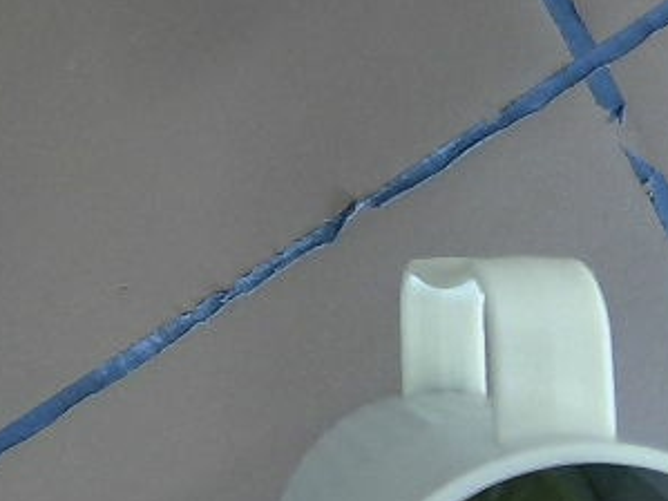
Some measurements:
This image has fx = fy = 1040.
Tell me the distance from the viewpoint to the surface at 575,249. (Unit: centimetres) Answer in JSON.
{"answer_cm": 44.8}
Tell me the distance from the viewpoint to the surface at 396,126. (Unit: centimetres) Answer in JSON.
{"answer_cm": 41.1}
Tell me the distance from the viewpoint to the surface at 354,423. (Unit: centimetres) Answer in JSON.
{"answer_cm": 23.1}
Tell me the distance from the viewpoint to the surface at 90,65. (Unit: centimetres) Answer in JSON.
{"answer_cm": 37.6}
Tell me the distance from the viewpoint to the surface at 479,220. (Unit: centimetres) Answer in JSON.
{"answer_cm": 43.3}
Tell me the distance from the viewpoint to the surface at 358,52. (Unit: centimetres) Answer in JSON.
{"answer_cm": 39.7}
